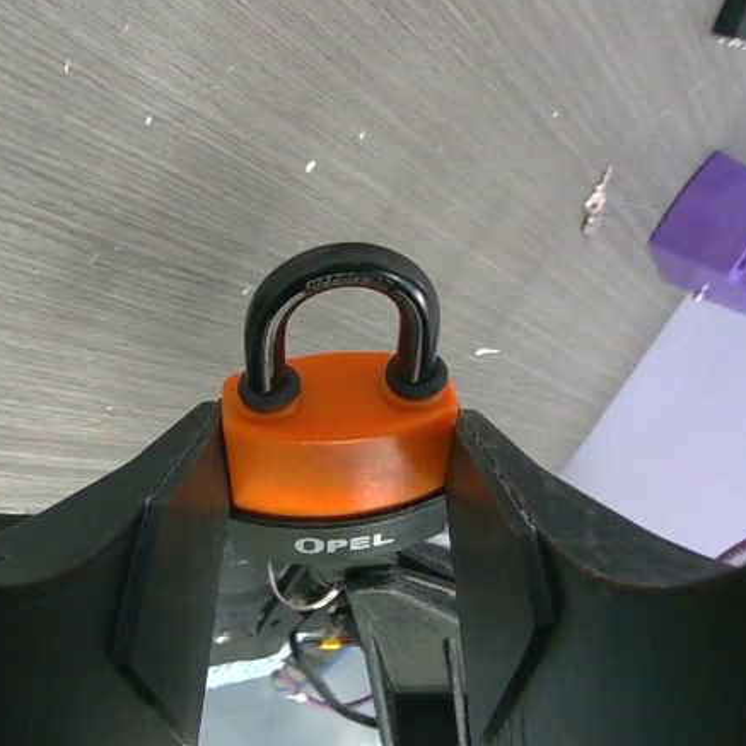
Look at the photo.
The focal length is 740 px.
**Question:** Which of the black shackle or the orange padlock has the larger y coordinate if y increases upward in the image?
**Answer:** The black shackle

**Question:** Scrolling through this picture from its upper end, which of the orange padlock or the black shackle do you come across first?
**Answer:** The black shackle

